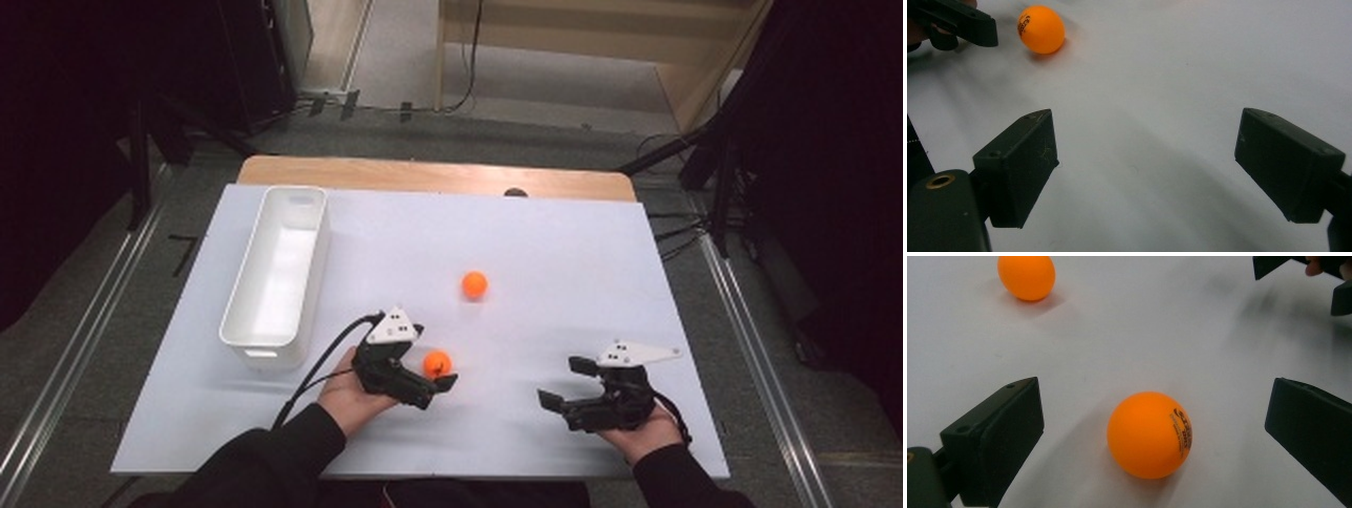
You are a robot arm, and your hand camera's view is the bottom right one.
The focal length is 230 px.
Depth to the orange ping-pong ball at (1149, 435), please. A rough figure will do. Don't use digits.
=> Ninety-three millimetres
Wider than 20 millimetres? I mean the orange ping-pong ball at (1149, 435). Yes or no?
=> Yes
